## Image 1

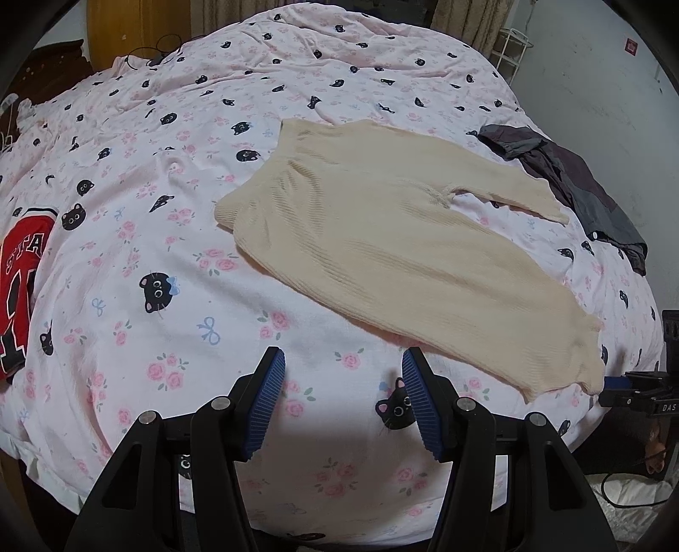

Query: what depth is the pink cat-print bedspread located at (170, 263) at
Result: 158 mm
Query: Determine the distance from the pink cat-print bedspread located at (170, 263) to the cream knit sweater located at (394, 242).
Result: 164 mm
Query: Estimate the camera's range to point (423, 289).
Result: 168 mm
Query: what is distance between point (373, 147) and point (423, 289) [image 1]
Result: 200 mm
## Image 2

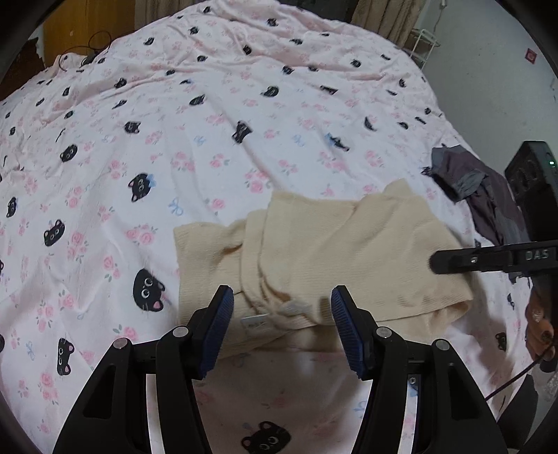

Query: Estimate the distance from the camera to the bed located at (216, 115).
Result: 246 mm
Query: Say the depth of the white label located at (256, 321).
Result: 124 mm
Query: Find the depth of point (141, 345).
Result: 68 mm
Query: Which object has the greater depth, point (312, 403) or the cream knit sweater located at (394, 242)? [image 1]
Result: the cream knit sweater located at (394, 242)
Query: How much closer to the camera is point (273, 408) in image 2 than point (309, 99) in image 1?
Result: 245 mm
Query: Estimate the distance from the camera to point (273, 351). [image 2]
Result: 121 mm
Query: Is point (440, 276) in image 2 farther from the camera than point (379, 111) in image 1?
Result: no
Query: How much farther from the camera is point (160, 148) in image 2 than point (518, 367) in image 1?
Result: 57 mm
